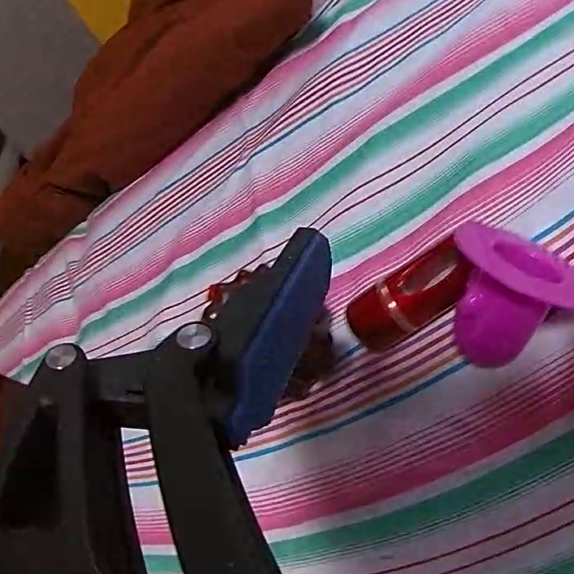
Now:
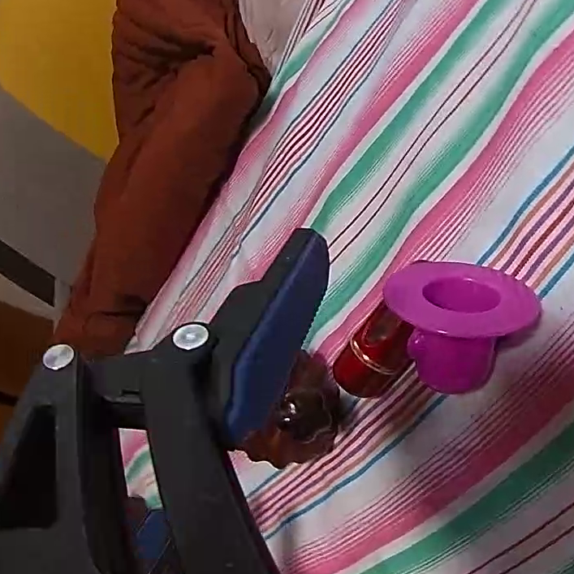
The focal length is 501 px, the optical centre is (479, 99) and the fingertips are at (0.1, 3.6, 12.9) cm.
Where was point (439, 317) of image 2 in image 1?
[514, 278]
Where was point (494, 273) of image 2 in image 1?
[547, 253]
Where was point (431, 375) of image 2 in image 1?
[474, 332]
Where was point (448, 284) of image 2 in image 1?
[510, 249]
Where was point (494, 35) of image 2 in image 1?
out of view
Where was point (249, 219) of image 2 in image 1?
[266, 137]
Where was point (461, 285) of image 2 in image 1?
[523, 253]
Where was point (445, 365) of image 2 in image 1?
[494, 324]
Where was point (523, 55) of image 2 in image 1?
out of view
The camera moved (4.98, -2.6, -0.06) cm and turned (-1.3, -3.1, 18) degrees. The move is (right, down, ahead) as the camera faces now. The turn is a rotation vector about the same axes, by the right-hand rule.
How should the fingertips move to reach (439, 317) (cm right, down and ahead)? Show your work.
Same point in image 1: (514, 278)
Lens distortion: large, but it mostly cancels out here
With the camera's turn undone = (514, 278) rotated by (1.3, 3.1, -18) degrees = (593, 243)
Shift in x = 593 - 439 = 154 px
Pixels from centre = 593 - 479 = 114 px
Depth = (focal length * move right - pixels from centre * move ahead) / shift = (501 * 4.98 - 114 * (-0.06)) / 154 = (2494.98 - (-6.84)) / 154 = 2501.82 / 154 = 16.2 cm
Right of the camera ~ -1.4 cm
Down from the camera ~ 7.6 cm
From the fingertips = (right, down, depth) - fingertips = (-1.4, 7.6, 16.2) - (0.1, 3.6, 12.9) = (-1.5, 4.0, 3.3) cm
Between the fingers? no
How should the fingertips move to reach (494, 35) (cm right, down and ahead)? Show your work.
Same point in image 1: out of view, so can't triangulate
Depth ~ 25.5 cm
Right of the camera = (x - centre x) * depth / focal length = (494 - 479) * 25.5 / 501 = 0.8 cm
Down from the camera = (y - centre y) * depth / focal length = (35 - 99) * 25.5 / 501 = -3.3 cm
From the fingertips = (right, down, depth) - fingertips = (0.8, -3.3, 25.5) - (0.1, 3.6, 12.9) = (0.7, -6.9, 12.6) cm
Between the fingers? no
